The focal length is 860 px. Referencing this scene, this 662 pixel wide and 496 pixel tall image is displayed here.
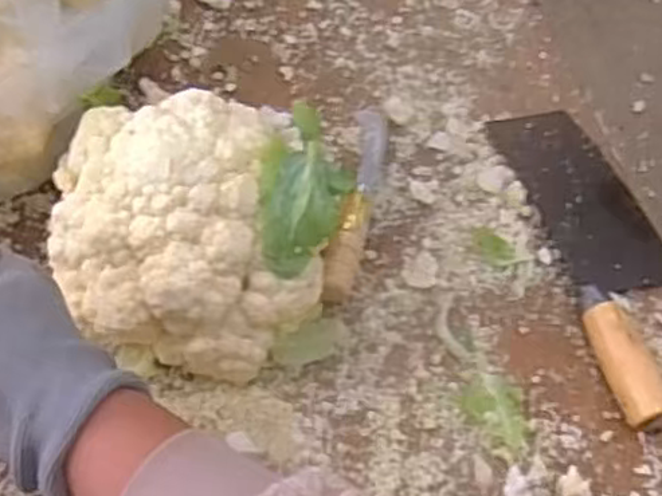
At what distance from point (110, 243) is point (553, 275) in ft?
0.995

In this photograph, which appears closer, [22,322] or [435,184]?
[22,322]

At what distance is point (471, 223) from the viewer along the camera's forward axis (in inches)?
24.43

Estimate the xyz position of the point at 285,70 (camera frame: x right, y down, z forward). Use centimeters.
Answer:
(-3.7, -14.5, 69.8)

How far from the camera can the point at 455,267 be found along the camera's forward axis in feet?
1.968

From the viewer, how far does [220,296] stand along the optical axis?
1.600ft

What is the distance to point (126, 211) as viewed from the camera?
487mm

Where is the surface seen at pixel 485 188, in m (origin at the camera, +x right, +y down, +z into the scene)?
(0.114, -0.044, 0.636)

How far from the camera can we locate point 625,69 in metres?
1.131

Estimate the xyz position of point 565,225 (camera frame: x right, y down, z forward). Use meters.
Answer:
(0.168, -0.016, 0.617)

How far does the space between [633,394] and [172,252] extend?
293mm

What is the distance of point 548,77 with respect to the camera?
0.708 metres

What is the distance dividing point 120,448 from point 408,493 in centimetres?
23.7

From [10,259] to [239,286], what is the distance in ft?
0.489

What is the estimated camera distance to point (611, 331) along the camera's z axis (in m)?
0.554

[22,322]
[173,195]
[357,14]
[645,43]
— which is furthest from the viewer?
[645,43]

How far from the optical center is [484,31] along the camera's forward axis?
73.4 cm

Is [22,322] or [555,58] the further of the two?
[555,58]

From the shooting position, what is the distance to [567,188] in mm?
634

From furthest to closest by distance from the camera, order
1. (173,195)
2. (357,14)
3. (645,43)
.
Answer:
(645,43) > (357,14) > (173,195)

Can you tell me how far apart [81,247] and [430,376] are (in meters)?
0.231

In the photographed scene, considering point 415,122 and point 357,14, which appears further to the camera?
point 357,14

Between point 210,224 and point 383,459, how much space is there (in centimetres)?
17.7
